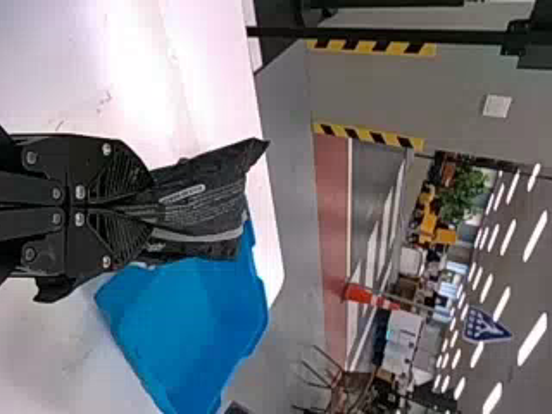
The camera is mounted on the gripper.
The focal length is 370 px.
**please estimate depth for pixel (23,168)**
0.13 meters

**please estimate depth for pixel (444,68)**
2.13 meters

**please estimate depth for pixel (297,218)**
2.98 meters

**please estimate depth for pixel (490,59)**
1.99 meters

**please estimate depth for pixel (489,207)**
8.89 meters

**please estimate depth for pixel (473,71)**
2.07 meters

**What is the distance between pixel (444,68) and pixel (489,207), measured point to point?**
7.94 meters

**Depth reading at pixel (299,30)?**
1.59 meters

